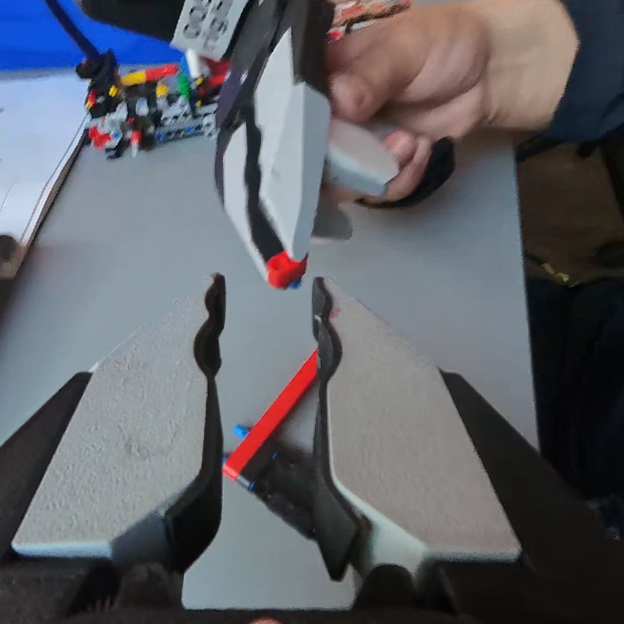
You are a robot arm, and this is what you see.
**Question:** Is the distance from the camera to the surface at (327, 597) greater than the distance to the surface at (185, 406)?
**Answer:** Yes.

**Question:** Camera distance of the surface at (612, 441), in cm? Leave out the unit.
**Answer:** 26.6

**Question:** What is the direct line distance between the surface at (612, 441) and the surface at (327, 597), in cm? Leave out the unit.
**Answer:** 18.2

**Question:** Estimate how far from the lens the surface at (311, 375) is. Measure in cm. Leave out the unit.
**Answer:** 22.9

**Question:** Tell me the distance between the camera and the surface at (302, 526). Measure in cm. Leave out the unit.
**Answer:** 18.7

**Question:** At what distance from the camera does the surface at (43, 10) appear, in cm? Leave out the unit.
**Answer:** 42.4

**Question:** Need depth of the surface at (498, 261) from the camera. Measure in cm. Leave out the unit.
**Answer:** 27.7

